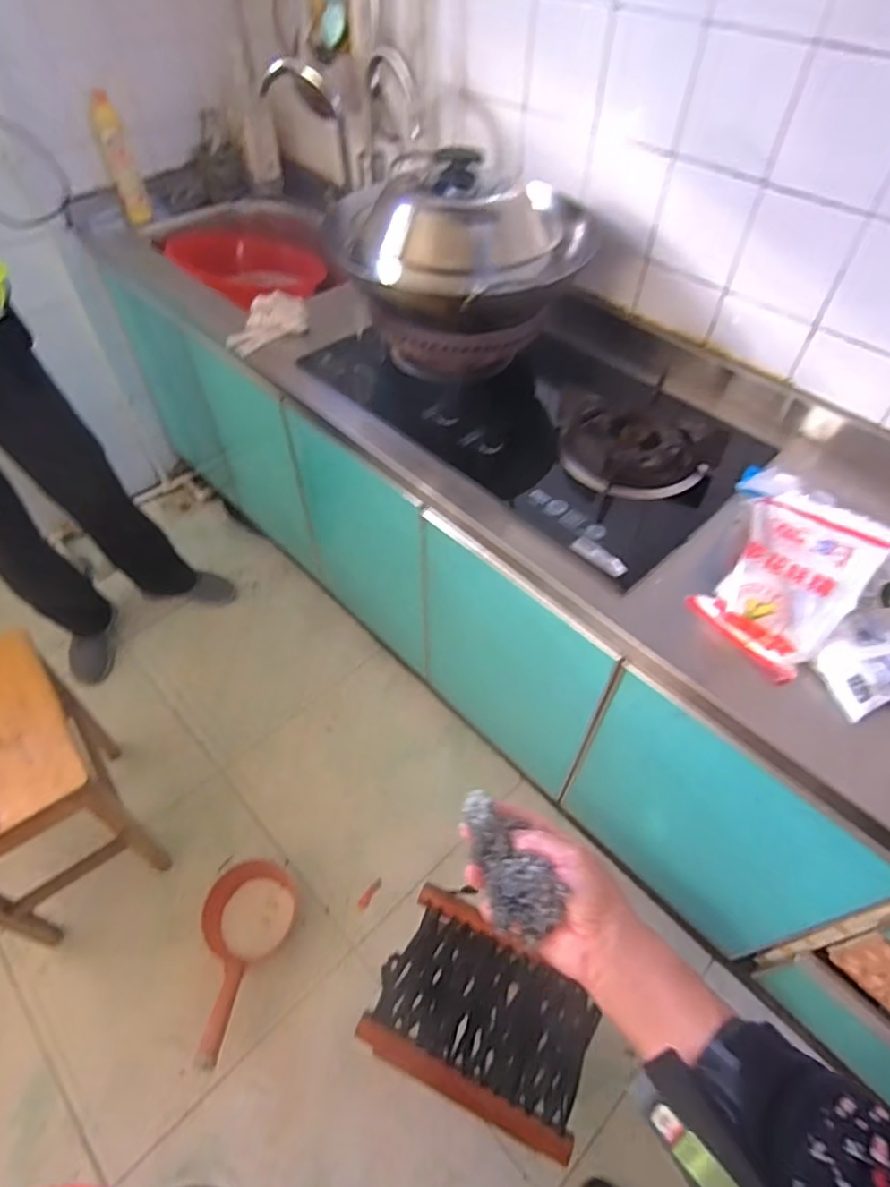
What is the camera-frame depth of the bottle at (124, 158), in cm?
148.8
